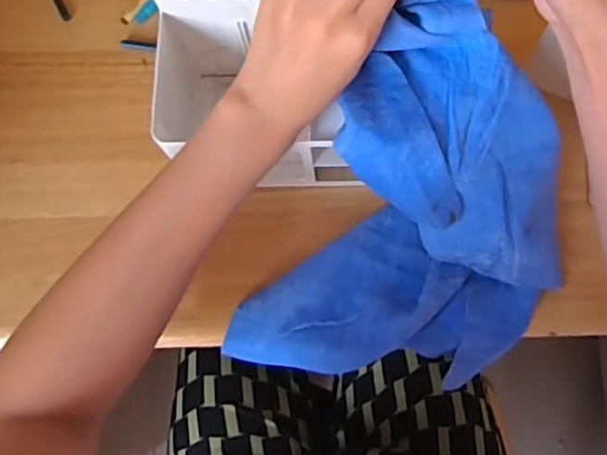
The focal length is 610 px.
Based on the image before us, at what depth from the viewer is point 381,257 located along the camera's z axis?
477mm

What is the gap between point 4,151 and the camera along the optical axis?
0.524 metres

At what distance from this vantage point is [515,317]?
46.3 centimetres

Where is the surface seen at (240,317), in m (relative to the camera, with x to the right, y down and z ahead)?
(-0.047, 0.069, 0.482)

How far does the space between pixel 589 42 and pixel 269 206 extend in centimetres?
28.1

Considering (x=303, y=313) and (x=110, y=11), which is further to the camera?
(x=110, y=11)

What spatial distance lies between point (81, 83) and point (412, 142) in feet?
1.031

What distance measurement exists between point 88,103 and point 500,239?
36.2cm

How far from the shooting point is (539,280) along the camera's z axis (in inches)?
17.84

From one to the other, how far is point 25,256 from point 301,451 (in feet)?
1.183

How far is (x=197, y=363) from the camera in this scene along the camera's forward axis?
73.5 centimetres

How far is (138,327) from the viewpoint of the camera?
1.223 feet

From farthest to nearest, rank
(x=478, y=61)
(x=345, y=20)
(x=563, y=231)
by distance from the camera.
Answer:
(x=563, y=231) > (x=478, y=61) > (x=345, y=20)

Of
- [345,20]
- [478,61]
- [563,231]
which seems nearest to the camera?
[345,20]

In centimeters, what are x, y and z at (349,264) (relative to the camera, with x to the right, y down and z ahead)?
(3.6, 2.8, 47.3)

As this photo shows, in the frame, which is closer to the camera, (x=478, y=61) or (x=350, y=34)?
(x=350, y=34)

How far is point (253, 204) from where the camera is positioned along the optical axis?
501mm

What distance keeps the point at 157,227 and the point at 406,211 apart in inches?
6.60

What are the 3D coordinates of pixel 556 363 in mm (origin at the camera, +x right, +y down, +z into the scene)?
(487, 261, 1144)

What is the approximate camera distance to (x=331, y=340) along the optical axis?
1.554 ft

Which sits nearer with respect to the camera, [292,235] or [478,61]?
[478,61]

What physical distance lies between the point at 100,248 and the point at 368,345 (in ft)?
0.680

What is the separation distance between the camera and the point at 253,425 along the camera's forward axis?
27.11 inches
